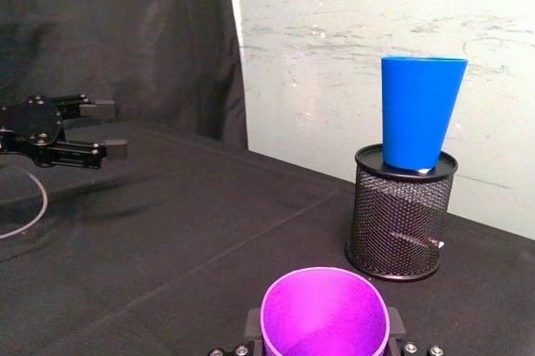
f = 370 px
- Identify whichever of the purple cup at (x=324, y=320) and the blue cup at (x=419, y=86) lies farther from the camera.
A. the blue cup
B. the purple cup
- A. the blue cup
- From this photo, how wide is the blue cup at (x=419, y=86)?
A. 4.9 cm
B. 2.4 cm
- A. 4.9 cm
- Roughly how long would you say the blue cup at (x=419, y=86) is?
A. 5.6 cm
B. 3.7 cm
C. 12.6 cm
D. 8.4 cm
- D. 8.4 cm
